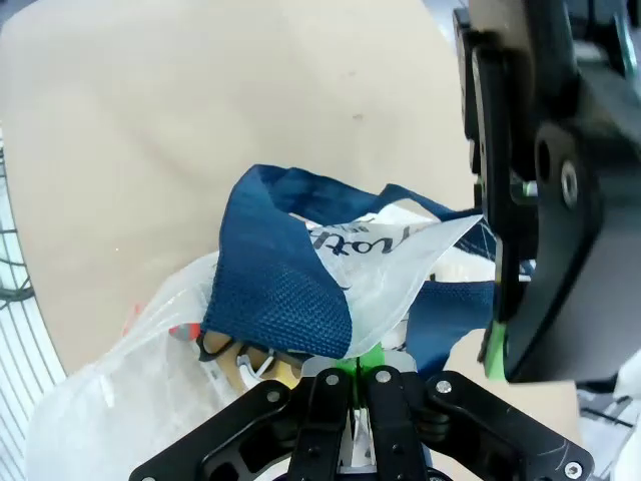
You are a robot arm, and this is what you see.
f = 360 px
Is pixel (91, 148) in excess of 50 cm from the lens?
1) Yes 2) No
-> 2)
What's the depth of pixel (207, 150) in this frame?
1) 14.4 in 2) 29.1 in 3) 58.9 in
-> 1)
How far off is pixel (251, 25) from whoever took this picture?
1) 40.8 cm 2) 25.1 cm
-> 1)
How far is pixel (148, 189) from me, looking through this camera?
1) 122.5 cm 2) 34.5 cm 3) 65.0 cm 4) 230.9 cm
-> 2)
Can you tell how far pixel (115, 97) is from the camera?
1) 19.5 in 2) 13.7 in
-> 2)
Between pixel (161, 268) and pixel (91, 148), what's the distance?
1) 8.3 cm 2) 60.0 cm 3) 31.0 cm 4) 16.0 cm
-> 4)
